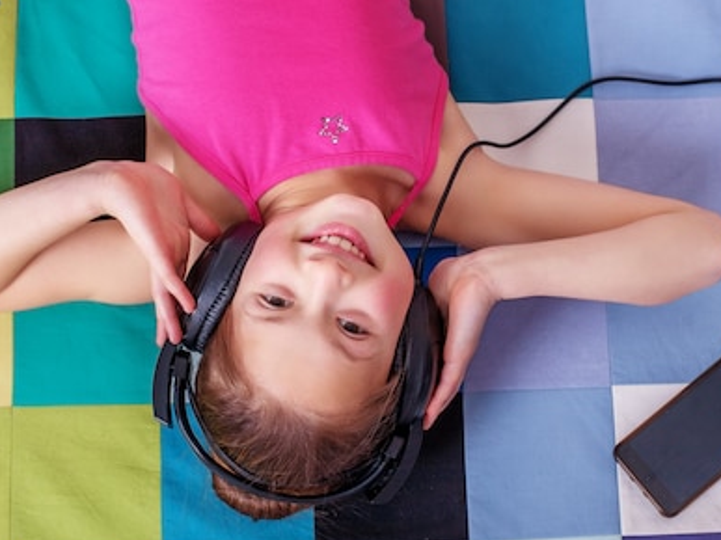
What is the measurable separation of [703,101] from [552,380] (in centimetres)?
41

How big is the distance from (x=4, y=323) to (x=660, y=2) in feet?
2.99

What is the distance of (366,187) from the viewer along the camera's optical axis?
1076 millimetres

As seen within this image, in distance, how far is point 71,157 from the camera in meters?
1.20

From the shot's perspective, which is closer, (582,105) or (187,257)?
(187,257)

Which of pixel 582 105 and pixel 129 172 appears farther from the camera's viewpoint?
pixel 582 105

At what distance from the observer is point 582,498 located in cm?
116

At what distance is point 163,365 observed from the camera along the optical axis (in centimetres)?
96

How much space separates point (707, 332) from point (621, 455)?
186 millimetres

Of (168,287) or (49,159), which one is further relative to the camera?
(49,159)

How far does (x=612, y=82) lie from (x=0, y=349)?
0.82 meters

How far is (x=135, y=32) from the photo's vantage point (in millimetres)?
1120

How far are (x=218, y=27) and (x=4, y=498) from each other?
1.98 ft

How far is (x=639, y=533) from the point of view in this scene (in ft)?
3.78

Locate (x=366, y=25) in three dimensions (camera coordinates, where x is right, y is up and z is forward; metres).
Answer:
(0.01, 0.27, 1.07)

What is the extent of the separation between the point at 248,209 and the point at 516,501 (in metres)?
0.47

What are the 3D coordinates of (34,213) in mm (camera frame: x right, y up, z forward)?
(-344, 60, 1025)

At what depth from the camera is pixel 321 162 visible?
105 cm

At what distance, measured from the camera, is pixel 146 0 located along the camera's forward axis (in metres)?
1.08

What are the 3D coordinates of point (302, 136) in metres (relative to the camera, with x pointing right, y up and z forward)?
(-0.06, 0.14, 1.05)

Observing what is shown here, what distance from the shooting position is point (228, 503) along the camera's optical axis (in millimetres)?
1100
